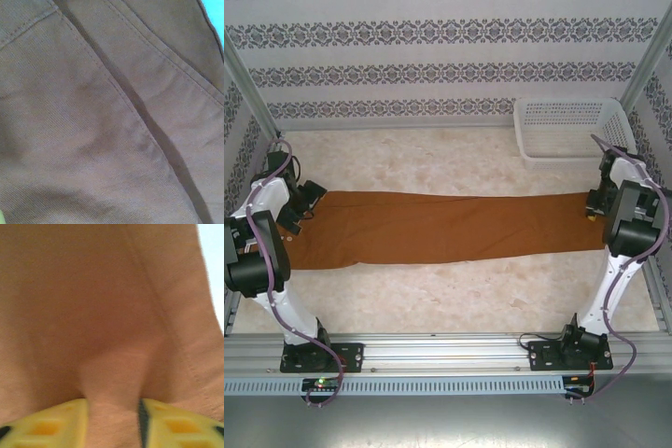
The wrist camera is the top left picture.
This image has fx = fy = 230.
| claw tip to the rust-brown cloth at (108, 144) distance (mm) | 55 |
